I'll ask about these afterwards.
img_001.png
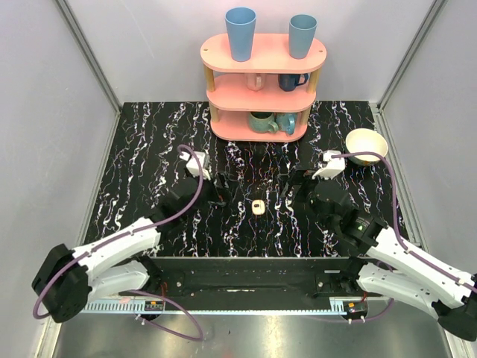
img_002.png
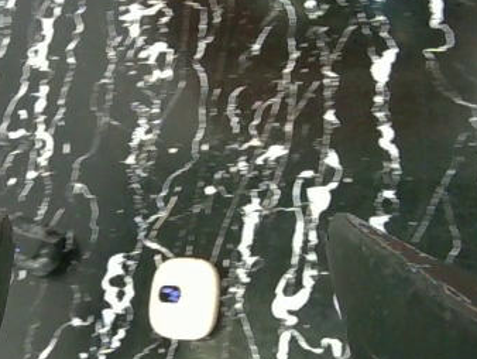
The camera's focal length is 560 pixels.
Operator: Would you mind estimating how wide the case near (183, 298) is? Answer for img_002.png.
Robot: 2 inches
